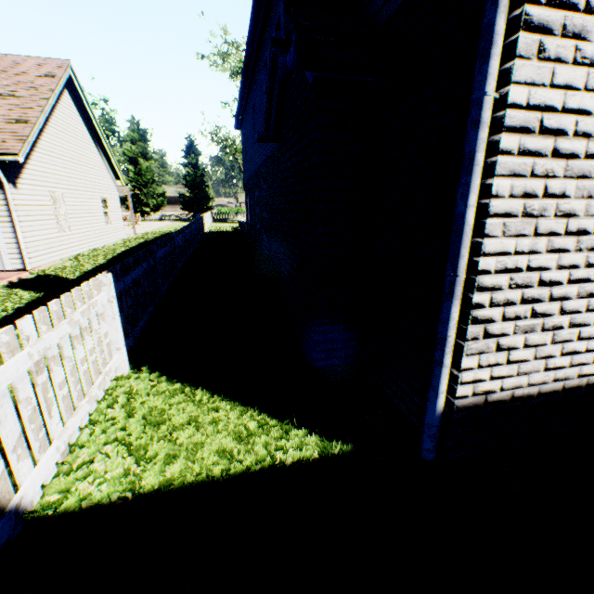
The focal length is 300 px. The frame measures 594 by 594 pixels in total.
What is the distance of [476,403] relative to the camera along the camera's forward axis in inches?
88.2

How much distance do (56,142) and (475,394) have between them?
16.1m

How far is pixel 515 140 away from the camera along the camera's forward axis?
5.59ft

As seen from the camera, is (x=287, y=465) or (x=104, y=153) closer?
(x=287, y=465)

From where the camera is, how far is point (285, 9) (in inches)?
119

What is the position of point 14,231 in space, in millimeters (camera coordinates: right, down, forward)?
(-9040, -2093, 9500)

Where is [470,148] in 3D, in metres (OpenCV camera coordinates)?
(1.01, -0.87, 1.73)

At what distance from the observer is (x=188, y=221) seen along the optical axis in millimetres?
43750

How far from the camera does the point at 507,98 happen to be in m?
1.63

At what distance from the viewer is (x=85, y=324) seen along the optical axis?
299 centimetres

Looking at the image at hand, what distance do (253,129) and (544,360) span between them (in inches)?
544

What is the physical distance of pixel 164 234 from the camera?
2103 centimetres

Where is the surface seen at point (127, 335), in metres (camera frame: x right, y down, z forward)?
(-2.42, 0.55, 4.25)

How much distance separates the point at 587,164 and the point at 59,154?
52.8ft

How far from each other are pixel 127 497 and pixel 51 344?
4.34ft

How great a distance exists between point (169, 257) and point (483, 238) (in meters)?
7.50

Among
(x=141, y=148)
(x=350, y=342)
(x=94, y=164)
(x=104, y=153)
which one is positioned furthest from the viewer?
(x=141, y=148)

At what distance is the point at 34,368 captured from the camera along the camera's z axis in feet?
7.14

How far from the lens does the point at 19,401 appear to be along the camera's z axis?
2018 millimetres

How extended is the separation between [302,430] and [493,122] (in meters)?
2.83

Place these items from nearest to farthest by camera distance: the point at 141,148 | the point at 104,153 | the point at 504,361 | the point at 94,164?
1. the point at 504,361
2. the point at 94,164
3. the point at 104,153
4. the point at 141,148

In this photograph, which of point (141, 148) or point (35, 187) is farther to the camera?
point (141, 148)
